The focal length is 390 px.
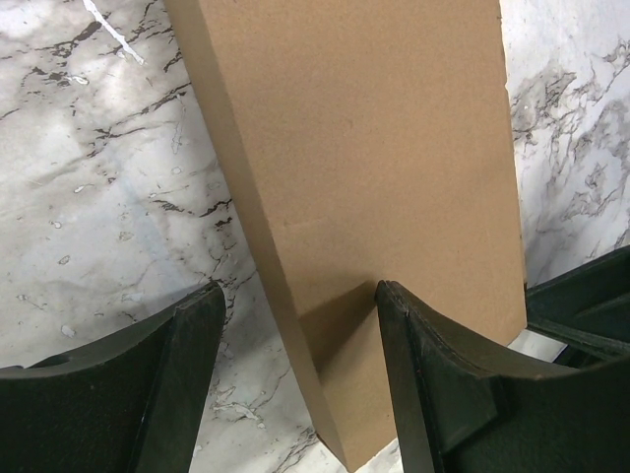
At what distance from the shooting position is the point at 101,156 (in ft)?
0.41

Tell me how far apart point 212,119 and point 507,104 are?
5.27 inches

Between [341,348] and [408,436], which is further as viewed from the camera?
[341,348]

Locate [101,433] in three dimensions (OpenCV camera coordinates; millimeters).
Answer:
(-37, 32, 65)

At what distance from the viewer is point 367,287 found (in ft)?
0.49

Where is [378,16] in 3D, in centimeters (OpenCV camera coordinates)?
(2.1, -7.8, 13.2)

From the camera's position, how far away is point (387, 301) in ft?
0.43

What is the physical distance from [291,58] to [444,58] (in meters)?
0.07

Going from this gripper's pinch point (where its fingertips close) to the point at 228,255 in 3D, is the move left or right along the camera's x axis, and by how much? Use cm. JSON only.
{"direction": "left", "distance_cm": 2.8}

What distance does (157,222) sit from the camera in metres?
0.14

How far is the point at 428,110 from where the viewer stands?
5.94 inches

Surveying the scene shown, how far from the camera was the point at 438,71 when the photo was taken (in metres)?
0.15

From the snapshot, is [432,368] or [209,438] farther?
[209,438]

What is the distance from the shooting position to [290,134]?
122 millimetres

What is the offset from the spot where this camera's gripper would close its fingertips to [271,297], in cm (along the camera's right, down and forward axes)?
(-1.2, 0.4, 0.8)

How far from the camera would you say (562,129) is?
0.878ft

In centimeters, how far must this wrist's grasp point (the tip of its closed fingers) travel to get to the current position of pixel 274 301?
1.3

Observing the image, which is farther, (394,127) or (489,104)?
(489,104)

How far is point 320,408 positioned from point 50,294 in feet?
0.36

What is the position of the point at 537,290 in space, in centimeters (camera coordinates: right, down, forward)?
(13.1, 2.9, 22.8)

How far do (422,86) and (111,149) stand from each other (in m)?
0.11

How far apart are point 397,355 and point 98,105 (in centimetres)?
12.1

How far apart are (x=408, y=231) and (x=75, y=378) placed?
0.406 ft

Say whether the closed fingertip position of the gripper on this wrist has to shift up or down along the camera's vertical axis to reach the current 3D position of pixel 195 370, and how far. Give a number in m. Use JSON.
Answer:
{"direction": "down", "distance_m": 0.019}

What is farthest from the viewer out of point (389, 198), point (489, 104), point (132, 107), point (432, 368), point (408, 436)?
point (489, 104)

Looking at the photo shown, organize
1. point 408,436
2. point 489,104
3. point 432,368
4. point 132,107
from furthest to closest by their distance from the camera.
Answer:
point 489,104, point 132,107, point 408,436, point 432,368

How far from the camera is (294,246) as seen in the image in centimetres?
12.9
